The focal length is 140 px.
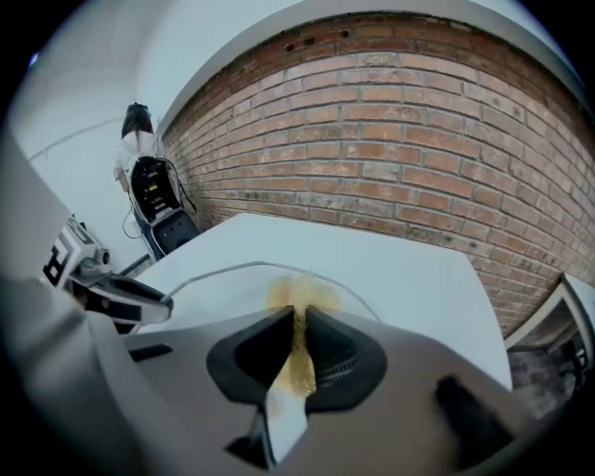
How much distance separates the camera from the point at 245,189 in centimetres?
70.0

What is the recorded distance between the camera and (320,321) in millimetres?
84

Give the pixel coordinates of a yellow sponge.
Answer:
(299, 296)

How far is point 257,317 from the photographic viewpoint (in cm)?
8.3

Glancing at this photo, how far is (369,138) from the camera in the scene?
344mm

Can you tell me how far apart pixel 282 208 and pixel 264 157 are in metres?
0.24

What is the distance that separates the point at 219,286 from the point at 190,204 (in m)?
1.40

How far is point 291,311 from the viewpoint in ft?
0.33

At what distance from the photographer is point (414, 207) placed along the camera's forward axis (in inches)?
14.63

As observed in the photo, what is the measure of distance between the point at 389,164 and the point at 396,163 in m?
0.02

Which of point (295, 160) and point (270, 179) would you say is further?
point (270, 179)

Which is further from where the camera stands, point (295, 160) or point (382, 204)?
point (295, 160)

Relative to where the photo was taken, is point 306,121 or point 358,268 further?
point 306,121

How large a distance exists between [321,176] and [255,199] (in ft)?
1.25

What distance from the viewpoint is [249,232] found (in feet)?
1.45

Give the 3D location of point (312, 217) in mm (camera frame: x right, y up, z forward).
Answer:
(59, 87, 582)

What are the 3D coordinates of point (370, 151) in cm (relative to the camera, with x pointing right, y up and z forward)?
(21.9, 26.6, 36.1)

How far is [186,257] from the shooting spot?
34.5 cm
